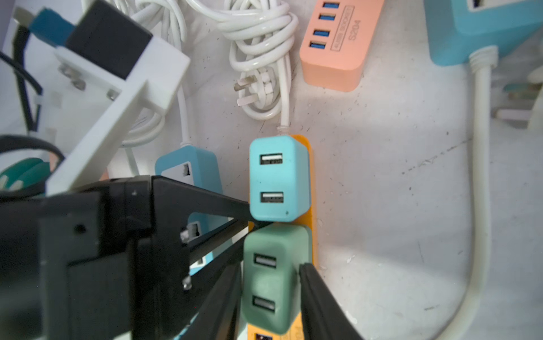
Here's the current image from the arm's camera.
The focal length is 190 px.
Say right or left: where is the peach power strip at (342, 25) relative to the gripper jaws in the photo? Right.
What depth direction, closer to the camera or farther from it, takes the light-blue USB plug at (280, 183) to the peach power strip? Farther.
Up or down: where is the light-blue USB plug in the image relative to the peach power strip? Down.
